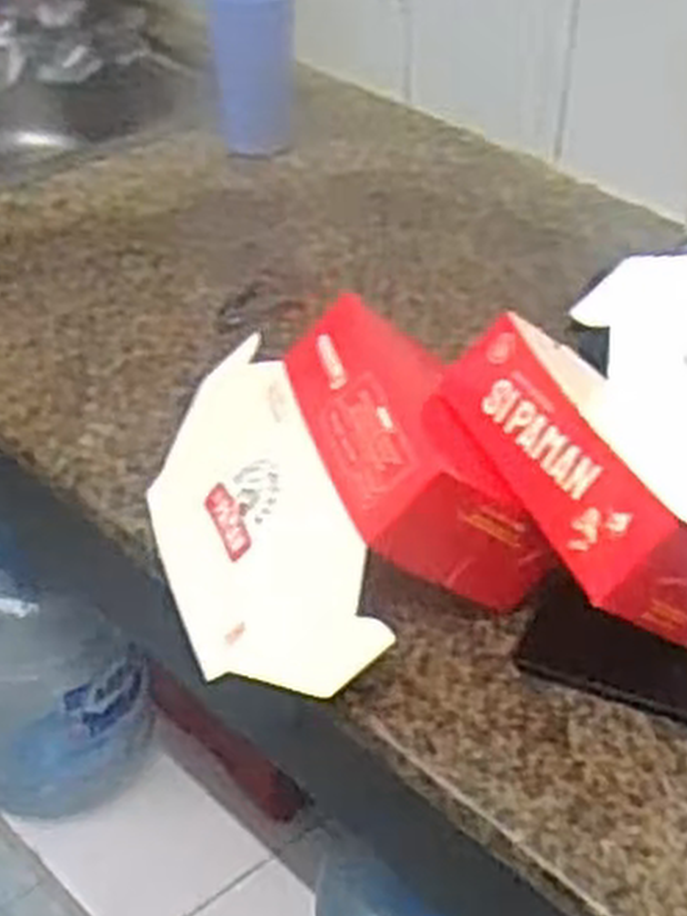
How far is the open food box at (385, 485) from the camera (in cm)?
71.6
